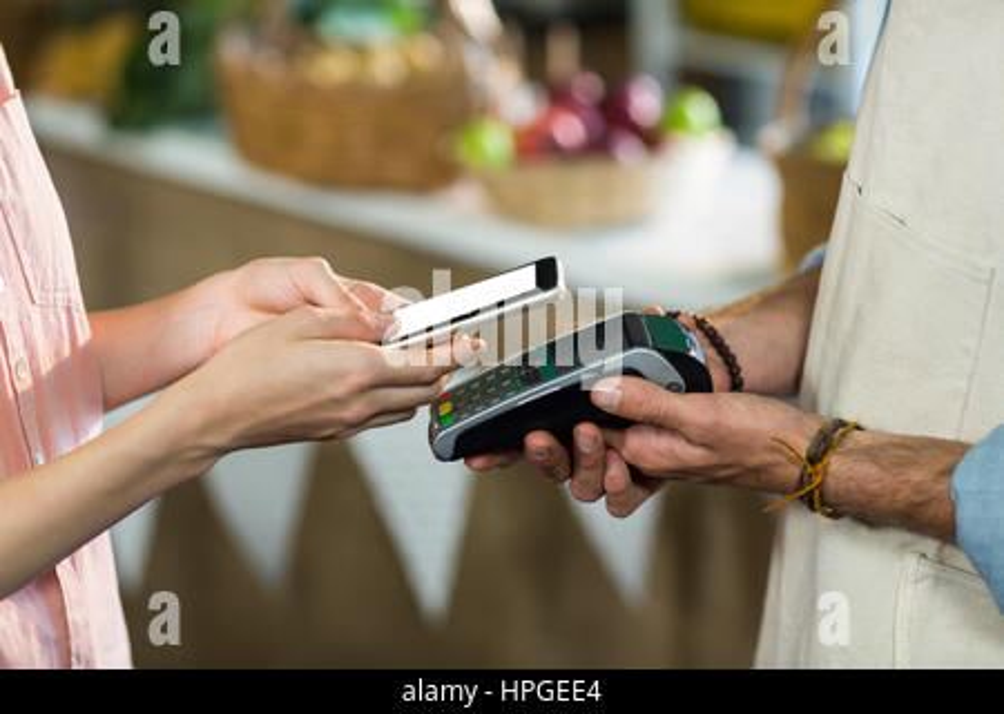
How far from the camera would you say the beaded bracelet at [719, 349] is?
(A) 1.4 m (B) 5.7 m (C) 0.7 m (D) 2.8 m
A
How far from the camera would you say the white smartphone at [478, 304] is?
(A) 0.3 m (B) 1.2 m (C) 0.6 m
B
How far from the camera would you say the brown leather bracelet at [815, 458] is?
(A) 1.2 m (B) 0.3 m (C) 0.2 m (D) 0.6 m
A
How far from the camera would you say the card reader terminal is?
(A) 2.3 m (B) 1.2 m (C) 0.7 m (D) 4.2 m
B
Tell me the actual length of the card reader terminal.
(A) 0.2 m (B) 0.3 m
A
